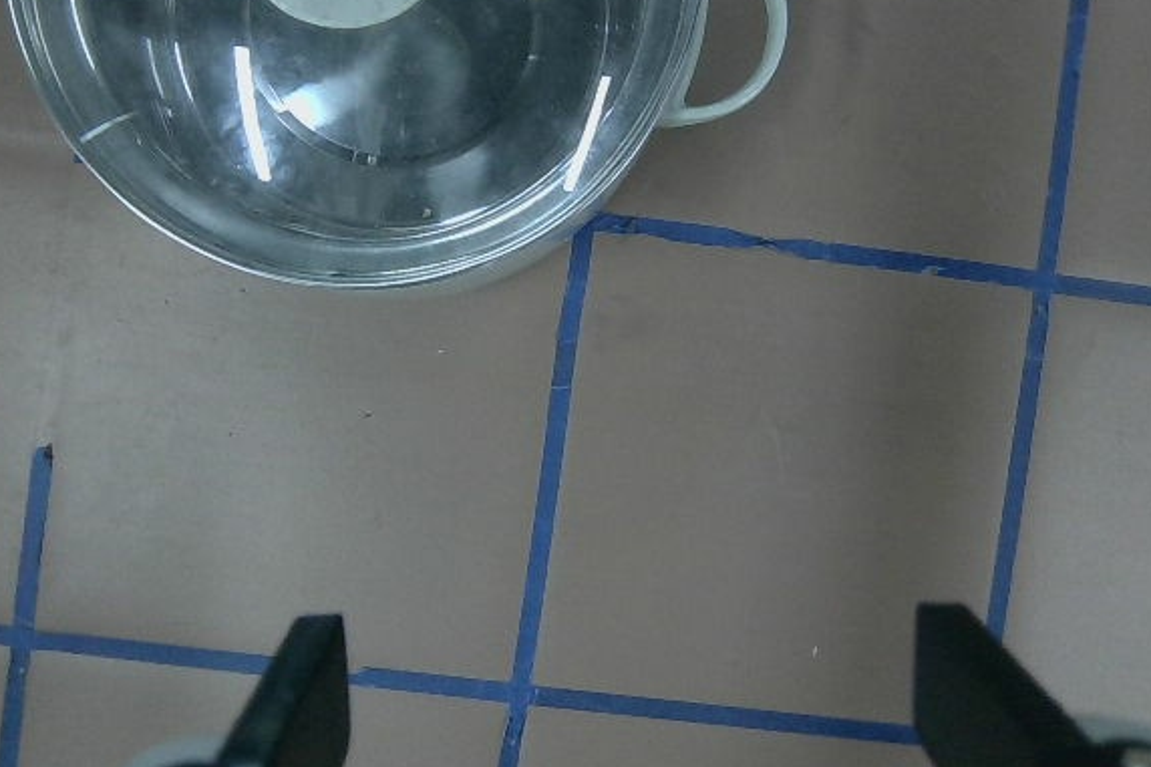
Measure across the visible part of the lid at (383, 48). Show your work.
Physical size ≈ 23.0 cm
Edges: (25, 48), (691, 48)
Apparent size = 691 - 25 = 666 px
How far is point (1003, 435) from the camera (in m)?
0.473
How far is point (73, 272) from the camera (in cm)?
45.2
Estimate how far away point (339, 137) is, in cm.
40.9
